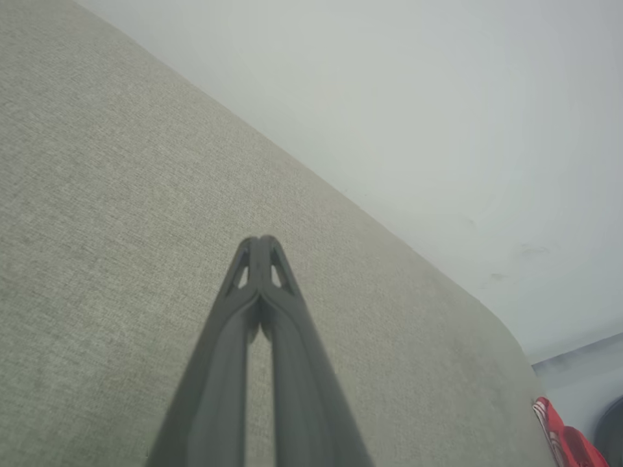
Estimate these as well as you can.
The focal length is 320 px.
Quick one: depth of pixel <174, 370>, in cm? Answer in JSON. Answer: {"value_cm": 16.7}
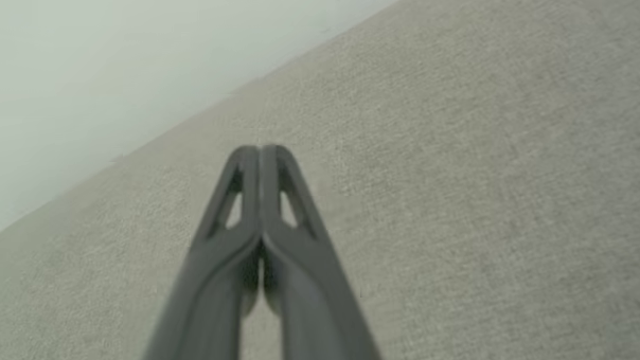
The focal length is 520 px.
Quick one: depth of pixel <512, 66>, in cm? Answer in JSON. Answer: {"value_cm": 30.4}
